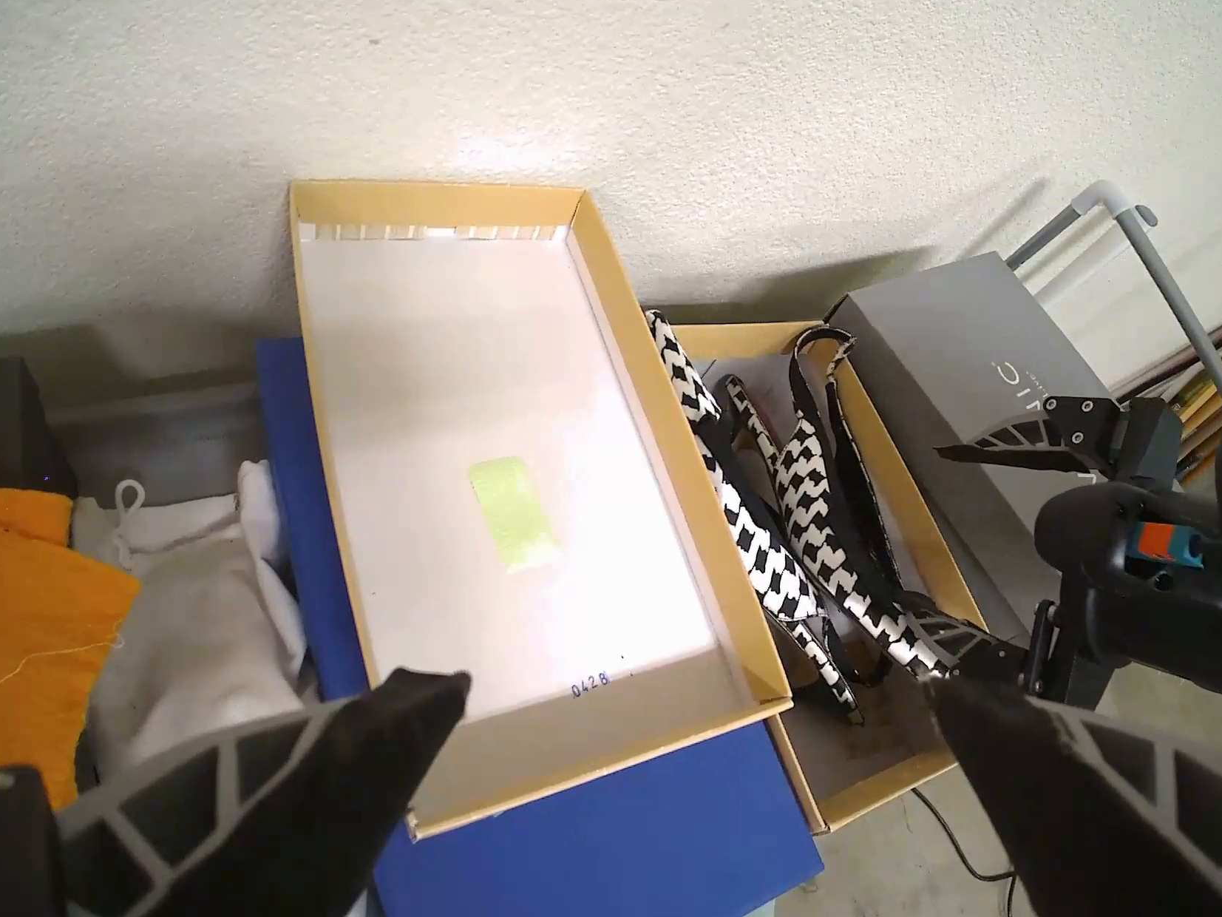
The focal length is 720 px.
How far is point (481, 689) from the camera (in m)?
0.27
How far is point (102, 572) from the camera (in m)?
0.23
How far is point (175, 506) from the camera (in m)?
0.34
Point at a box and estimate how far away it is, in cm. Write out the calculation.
Location: (525, 511)
Edges: (334, 516), (683, 418)
Size in pixels = √((683 − 334)² + (516 − 418)²) = 362 px
Real size ≈ 15.6 cm
Depth = focal length × real size ÷ size in pixels = 720 × 15.6 ÷ 362 = 31.0 cm
